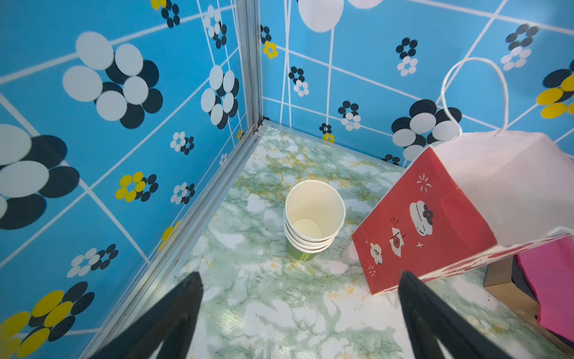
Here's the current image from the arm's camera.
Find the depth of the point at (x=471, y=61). 0.385 meters
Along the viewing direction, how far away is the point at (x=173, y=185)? 0.403 meters
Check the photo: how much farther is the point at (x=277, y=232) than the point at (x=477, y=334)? 0.364 meters
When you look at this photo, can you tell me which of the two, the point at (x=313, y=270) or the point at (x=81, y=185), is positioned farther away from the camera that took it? the point at (x=313, y=270)
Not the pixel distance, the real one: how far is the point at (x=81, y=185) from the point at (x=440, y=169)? 0.423 meters
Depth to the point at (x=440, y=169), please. 0.221 meters
